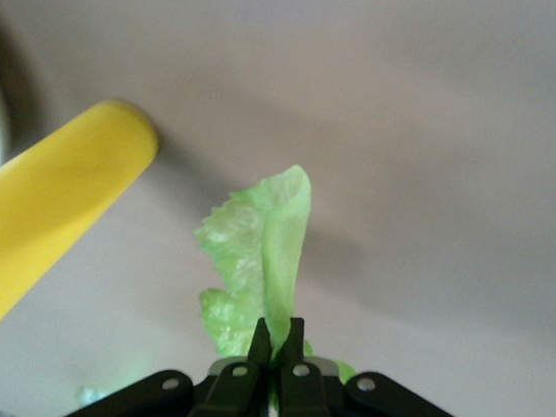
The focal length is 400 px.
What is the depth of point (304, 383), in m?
0.111
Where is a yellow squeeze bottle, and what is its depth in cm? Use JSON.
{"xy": [50, 216], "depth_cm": 18.0}
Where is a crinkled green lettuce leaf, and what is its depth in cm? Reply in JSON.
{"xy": [265, 249], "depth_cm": 13.4}
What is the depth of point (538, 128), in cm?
18.7
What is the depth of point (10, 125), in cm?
26.4
